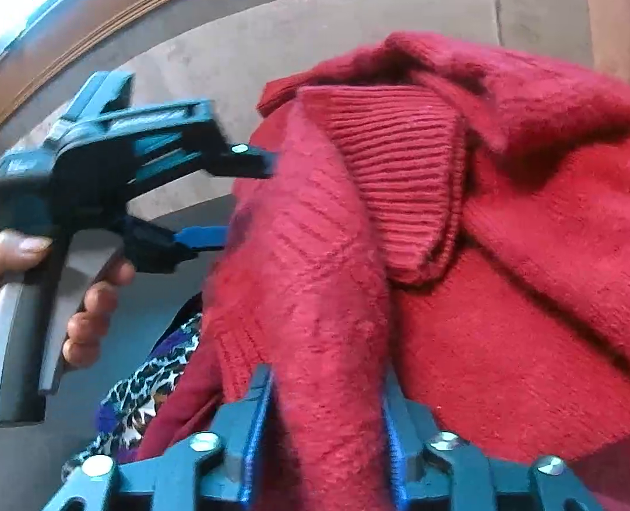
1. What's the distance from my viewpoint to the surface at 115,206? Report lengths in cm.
Around 18.4 centimeters.
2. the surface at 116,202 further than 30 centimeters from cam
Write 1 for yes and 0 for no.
0
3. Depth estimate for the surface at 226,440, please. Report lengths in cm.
Around 7.6 centimeters.
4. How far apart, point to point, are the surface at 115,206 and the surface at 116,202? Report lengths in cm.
0.4 centimeters
